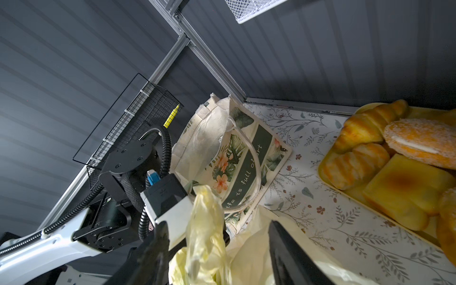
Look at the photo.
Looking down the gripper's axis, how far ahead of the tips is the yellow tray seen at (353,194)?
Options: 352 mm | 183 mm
183 mm

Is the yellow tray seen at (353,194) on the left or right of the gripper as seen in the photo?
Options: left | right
right

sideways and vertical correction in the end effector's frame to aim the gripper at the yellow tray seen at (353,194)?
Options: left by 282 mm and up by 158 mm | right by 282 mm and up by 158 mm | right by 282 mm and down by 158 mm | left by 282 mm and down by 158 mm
right by 282 mm and down by 158 mm

